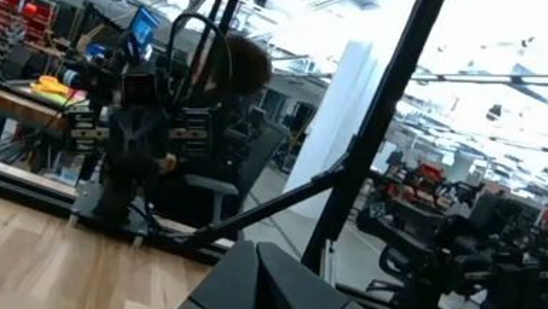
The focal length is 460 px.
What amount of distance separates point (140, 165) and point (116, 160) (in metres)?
0.039

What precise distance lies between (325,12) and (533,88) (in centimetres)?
237.3

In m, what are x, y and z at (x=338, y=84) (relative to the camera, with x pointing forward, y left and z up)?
(4.969, -0.645, 0.717)

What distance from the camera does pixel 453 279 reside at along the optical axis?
874 mm

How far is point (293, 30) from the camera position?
18.427 feet

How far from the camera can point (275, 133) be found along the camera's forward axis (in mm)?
2114

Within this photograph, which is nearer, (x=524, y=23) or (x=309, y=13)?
(x=524, y=23)

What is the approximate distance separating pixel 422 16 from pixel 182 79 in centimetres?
40.3

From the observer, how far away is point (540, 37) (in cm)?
507.3

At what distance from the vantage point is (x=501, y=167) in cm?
544.5

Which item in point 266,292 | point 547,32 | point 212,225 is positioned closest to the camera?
point 266,292

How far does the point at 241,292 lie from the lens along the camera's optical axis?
7.6 centimetres

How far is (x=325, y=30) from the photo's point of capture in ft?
18.137

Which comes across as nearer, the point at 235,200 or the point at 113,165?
the point at 113,165

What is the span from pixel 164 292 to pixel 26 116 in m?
1.281

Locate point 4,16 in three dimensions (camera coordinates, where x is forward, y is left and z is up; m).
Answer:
(4.551, 2.780, 1.433)

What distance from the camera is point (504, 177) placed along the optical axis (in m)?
5.417

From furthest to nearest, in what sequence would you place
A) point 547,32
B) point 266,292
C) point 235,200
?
point 547,32 → point 235,200 → point 266,292

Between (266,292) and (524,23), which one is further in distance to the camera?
(524,23)

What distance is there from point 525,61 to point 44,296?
223.83 inches

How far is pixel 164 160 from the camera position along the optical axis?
61.8 cm

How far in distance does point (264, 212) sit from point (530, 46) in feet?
17.202

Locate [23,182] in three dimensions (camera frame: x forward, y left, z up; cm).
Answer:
(72.8, 42.0, -4.7)
